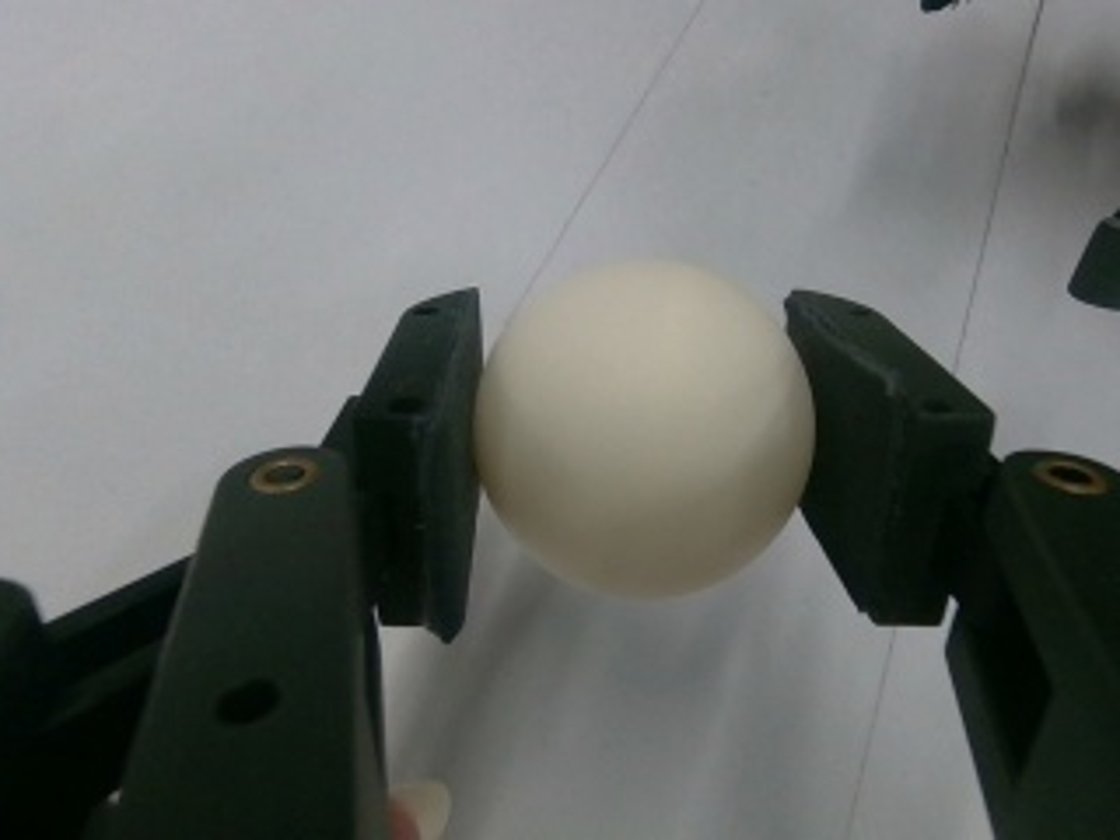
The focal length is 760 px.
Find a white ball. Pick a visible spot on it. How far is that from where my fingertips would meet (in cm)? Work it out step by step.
Where the fingertips would meet: pixel (617, 387), depth ≈ 10.8 cm
White ball: pixel (642, 397), depth ≈ 6.8 cm
Ahead = object depth - fingertip depth = 6.8 - 10.8 = -4.0 cm
Right of the fingertips ≈ 0.0 cm
Down from the fingertips ≈ 0.3 cm
Total distance = √(ahead² + right² + down²) = √((-4.0)² + 0.0² + 0.3²) = 4.0 cm
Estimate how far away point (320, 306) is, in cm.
14.6
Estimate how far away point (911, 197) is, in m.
0.196
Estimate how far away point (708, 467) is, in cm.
6.9
